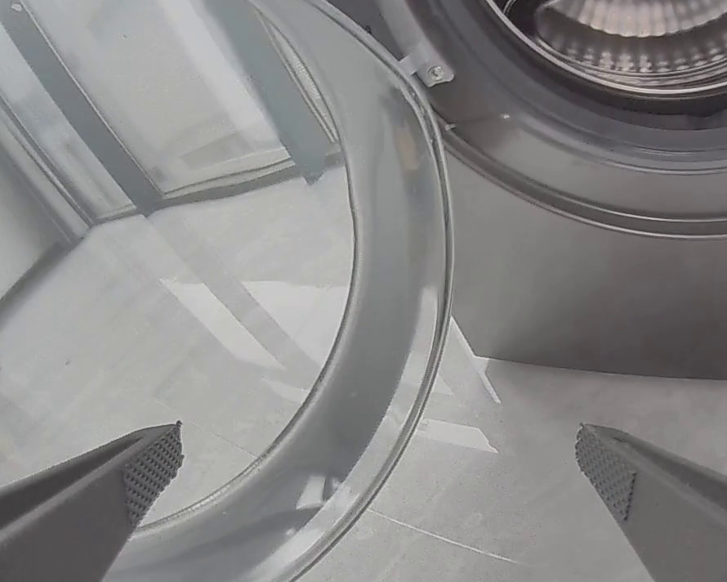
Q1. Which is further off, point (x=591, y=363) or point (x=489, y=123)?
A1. Point (x=591, y=363).

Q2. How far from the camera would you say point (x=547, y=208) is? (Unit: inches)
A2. 13.1 inches.

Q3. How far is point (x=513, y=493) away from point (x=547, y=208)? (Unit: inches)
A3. 12.8 inches.

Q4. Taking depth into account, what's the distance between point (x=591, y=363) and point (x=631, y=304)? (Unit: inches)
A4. 5.1 inches.

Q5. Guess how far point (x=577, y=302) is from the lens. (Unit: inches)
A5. 15.9 inches.

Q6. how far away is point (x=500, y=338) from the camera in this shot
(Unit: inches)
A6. 20.7 inches.

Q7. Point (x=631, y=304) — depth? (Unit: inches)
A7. 14.5 inches.

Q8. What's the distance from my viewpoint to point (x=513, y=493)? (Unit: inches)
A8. 17.9 inches.

